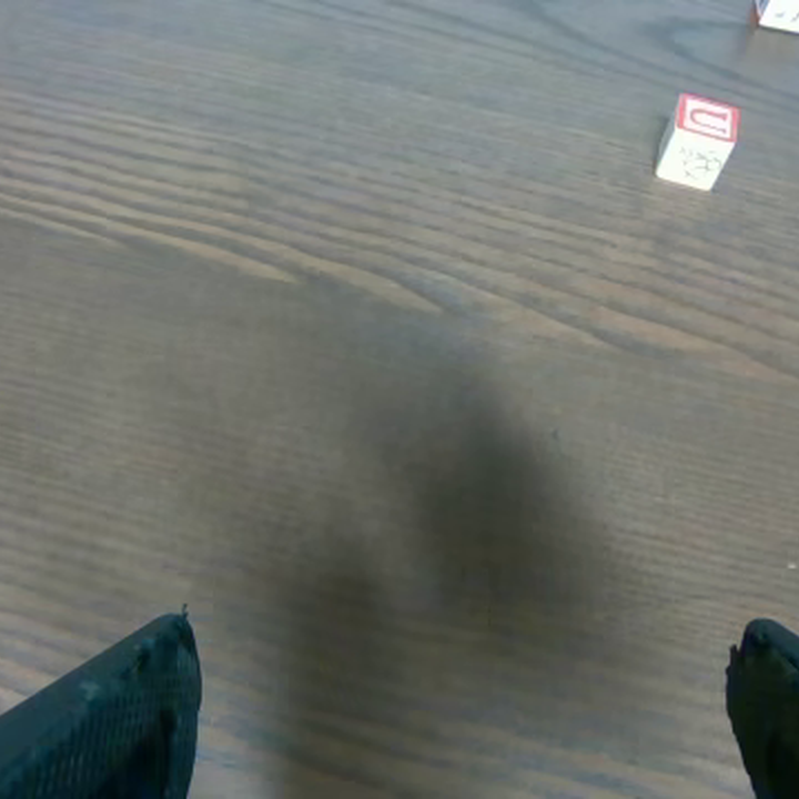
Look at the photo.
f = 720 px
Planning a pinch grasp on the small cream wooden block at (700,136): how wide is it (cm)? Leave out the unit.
3.2
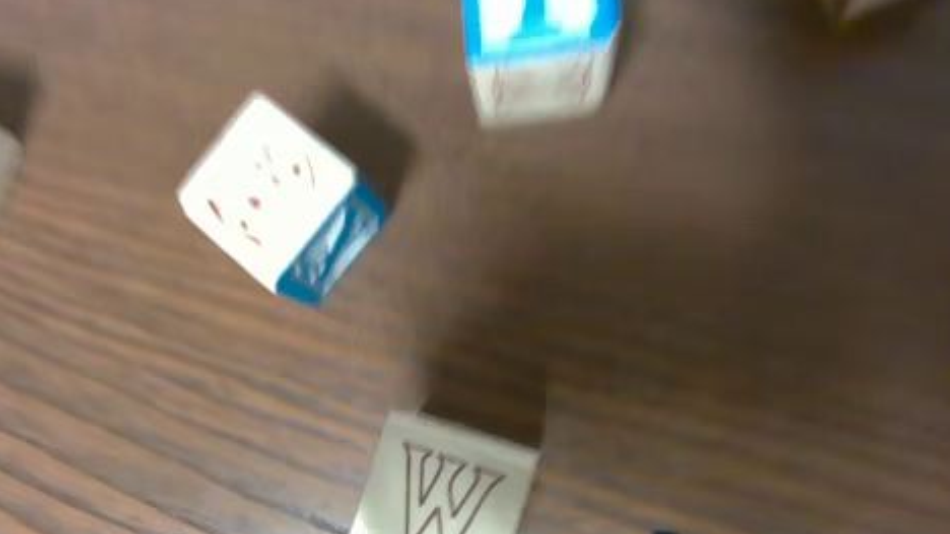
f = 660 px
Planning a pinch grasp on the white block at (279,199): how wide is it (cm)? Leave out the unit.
4.1
